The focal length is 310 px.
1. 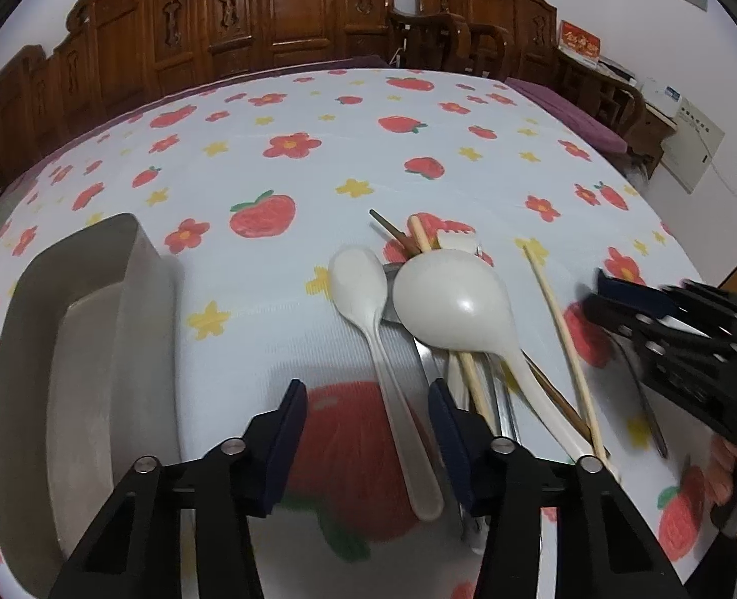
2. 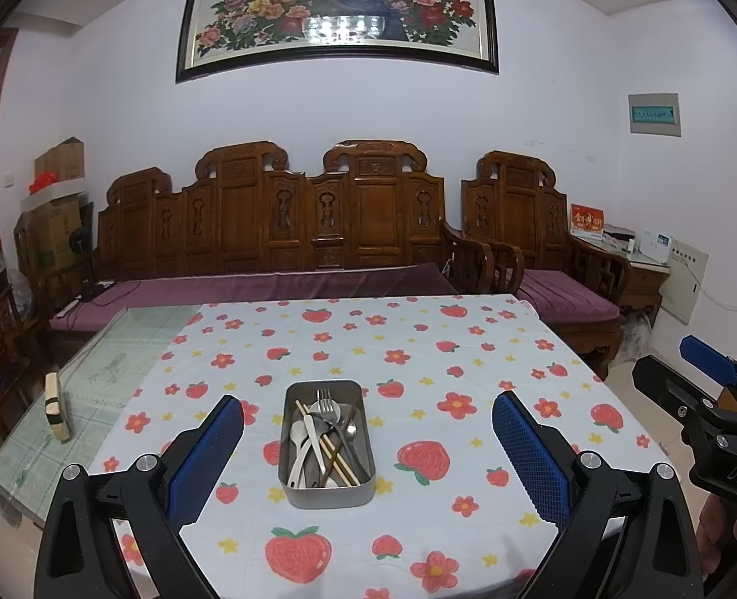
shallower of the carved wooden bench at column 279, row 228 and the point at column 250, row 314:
The point at column 250, row 314.
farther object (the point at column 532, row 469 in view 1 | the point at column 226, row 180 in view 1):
The point at column 226, row 180 in view 1.
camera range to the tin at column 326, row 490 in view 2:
31 centimetres.
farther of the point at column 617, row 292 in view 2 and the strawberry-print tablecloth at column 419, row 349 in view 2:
The point at column 617, row 292 in view 2.
